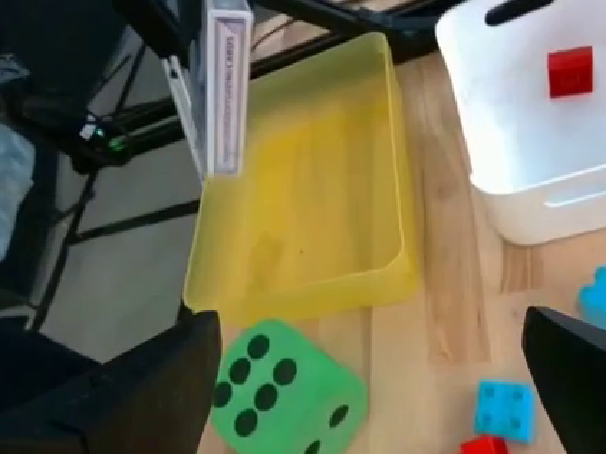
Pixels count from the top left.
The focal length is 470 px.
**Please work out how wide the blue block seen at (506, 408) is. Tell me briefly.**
Maybe 3 cm.

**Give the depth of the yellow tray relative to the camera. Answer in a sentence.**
I'd estimate 43 cm.

